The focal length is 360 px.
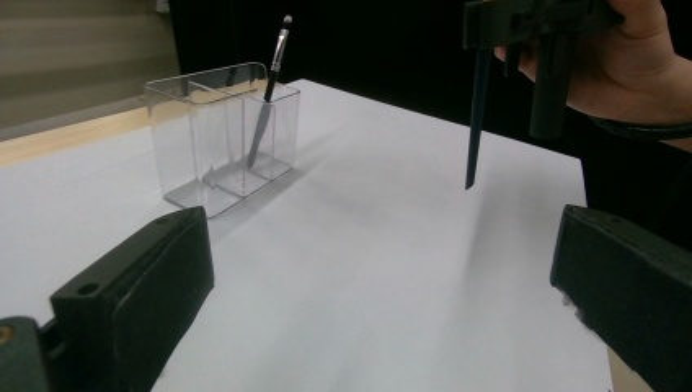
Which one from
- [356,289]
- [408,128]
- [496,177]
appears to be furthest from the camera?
[408,128]

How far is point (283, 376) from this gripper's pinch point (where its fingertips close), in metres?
0.130

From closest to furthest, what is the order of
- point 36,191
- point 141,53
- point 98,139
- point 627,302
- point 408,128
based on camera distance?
1. point 627,302
2. point 36,191
3. point 98,139
4. point 408,128
5. point 141,53

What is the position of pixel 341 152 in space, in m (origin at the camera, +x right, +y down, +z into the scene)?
(-0.005, -0.053, 0.436)

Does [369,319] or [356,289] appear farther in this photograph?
[356,289]

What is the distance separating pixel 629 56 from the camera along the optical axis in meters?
0.244

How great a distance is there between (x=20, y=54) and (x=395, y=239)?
1.517 m

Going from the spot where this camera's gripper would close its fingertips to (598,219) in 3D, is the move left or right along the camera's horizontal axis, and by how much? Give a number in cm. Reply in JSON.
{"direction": "right", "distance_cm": 4.1}

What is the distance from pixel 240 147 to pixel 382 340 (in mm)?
186

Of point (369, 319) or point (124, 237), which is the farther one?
point (124, 237)

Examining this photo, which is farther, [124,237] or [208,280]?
[124,237]

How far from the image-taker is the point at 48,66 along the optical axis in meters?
1.253

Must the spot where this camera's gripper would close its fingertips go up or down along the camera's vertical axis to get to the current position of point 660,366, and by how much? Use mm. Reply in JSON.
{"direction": "down", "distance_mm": 21}

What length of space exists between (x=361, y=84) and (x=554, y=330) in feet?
2.798

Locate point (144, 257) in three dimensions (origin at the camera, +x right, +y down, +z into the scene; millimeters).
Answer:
(-37, 11, 64)

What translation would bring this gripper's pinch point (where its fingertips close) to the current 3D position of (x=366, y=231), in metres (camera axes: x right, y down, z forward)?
(0.008, 0.023, 0.201)

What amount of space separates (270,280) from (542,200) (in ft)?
1.074

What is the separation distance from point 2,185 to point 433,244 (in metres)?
0.367

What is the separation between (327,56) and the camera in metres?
1.026

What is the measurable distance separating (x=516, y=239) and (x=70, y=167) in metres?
0.427

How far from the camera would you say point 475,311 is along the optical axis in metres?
0.255

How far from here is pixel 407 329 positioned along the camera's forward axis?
9.16 inches

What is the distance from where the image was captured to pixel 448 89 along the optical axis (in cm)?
86.7

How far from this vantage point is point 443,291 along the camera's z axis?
10.49 inches

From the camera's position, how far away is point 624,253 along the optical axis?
6.4 centimetres

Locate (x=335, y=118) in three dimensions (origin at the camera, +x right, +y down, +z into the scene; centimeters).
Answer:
(-1.6, -11.6, 53.1)

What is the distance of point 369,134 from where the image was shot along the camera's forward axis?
497 mm
